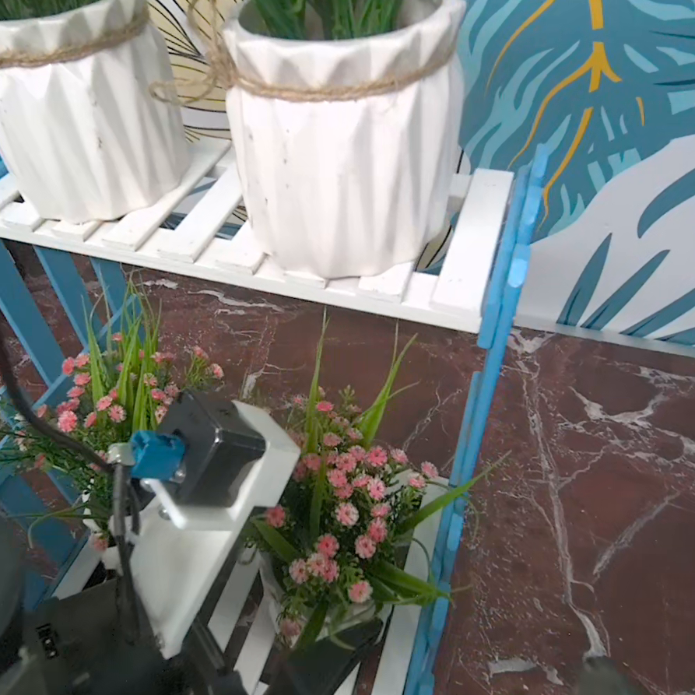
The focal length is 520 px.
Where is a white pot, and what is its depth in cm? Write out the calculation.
Position in the image: (346, 166)
Opposite edges: (232, 135), (459, 122)
Span in the image = √((459 − 232)² + (135 − 122)²) = 227 px
Real span ≈ 8.3 cm
Distance = focal length × real span / span in the image = 520 × 8.3 / 227 = 19.0 cm
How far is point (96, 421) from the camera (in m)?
0.318
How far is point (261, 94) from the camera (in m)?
0.178
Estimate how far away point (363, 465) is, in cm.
27.8
